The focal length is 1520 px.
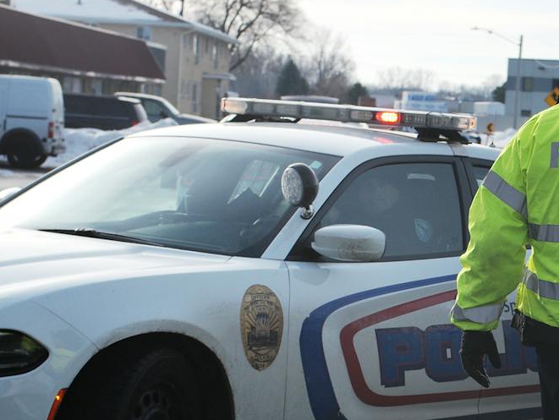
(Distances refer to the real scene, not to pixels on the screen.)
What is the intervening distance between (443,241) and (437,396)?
73 cm

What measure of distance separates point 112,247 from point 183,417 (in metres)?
0.78

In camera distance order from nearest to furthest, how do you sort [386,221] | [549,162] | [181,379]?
[549,162] → [181,379] → [386,221]

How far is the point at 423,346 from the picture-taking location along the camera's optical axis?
5947 millimetres

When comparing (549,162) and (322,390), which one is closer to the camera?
(549,162)

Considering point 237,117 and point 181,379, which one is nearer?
point 181,379

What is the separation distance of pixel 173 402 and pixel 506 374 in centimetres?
166

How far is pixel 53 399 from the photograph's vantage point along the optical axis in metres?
4.71

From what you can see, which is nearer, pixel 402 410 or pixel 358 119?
pixel 402 410

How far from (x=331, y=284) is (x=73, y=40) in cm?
5005

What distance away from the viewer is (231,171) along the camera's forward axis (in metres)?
6.20

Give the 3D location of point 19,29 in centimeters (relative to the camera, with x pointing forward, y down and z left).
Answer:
(4863, -579, 831)

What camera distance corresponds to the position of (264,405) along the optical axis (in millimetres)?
5355

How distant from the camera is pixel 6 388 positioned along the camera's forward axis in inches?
182

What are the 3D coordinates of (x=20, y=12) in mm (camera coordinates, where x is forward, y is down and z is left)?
(49255, -6413, 8388)

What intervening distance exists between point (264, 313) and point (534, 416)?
158cm

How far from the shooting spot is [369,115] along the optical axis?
711 centimetres

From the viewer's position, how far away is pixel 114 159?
6653 millimetres

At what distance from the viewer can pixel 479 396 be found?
6.14 meters

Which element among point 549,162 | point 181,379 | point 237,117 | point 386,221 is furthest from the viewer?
point 237,117

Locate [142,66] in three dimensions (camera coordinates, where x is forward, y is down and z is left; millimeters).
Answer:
(65365, -6167, 5885)

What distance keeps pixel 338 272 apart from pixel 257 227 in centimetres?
36

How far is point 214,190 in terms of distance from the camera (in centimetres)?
612
